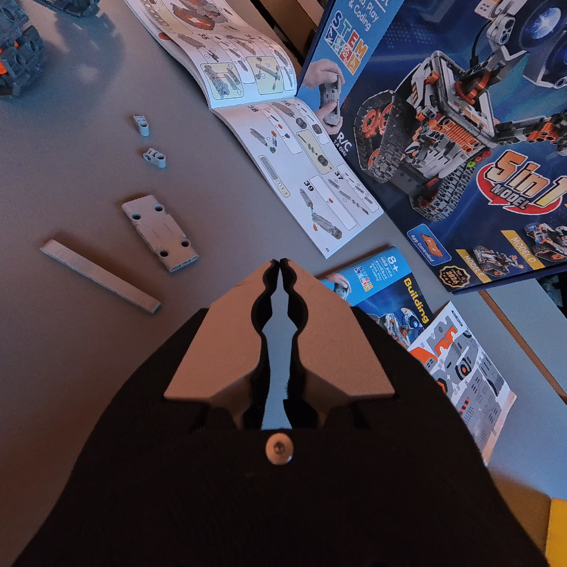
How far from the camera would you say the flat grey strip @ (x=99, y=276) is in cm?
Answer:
14.4cm.
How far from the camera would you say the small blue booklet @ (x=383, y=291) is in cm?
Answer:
24.3cm.
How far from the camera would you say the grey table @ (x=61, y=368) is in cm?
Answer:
12.8cm.
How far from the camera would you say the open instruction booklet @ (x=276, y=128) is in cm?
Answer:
25.3cm.
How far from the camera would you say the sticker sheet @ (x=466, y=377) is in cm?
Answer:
25.5cm.
